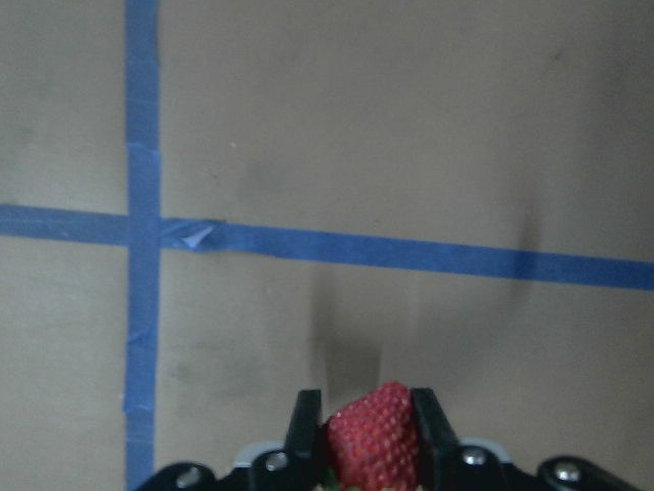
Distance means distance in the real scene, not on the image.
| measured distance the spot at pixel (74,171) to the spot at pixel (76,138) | 1.0 cm |
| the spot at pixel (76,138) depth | 14.5 cm |
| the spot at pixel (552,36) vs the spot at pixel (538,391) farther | the spot at pixel (538,391) |
